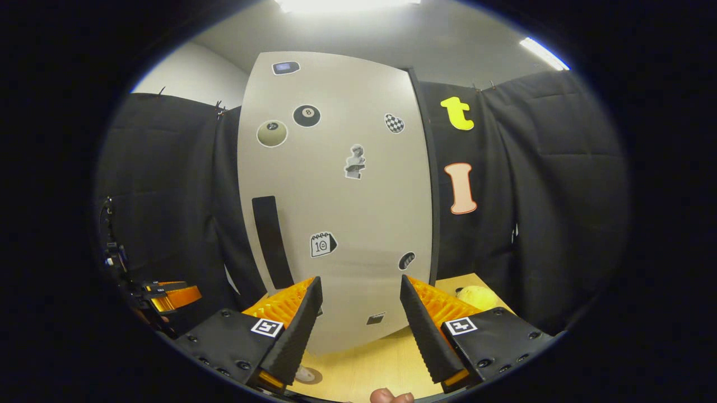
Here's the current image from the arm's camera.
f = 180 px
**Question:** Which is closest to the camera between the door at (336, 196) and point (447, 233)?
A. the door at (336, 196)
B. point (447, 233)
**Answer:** A

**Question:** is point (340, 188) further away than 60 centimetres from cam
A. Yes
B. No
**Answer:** B

